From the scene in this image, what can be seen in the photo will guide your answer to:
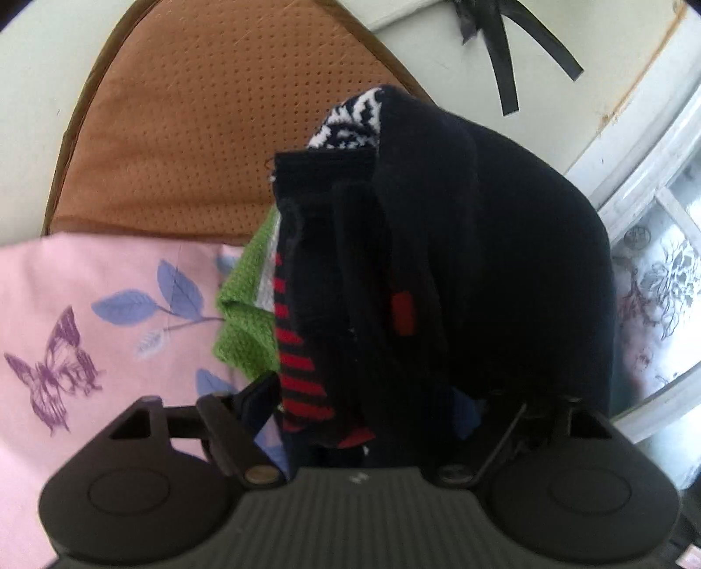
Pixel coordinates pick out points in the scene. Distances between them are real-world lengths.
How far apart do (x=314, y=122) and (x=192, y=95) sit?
72 millimetres

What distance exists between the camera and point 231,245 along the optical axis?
0.213 m

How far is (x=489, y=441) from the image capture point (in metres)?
0.069

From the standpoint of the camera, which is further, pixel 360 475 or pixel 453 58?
pixel 453 58

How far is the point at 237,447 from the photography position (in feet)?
0.218

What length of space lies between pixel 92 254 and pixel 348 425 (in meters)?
0.198

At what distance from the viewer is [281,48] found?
0.125m

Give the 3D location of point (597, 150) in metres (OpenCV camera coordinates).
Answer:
(0.275, -0.170, 0.270)

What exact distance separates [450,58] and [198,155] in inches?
6.73

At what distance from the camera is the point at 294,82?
143 millimetres

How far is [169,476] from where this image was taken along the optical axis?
2.00 inches

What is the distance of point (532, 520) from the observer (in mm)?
41

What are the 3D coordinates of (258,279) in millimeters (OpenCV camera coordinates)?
(-48, -9, 150)

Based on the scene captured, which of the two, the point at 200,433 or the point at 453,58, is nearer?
the point at 200,433

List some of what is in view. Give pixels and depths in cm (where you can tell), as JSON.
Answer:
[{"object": "brown perforated cushion", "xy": [197, 131], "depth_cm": 14.6}, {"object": "dark navy garment", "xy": [504, 263]}, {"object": "green knit cloth", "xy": [245, 315], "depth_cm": 14.8}, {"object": "pink sheet", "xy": [87, 315], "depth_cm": 14.2}]

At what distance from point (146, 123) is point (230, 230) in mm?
94

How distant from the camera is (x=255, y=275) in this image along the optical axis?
5.95 inches

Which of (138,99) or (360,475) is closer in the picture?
(360,475)
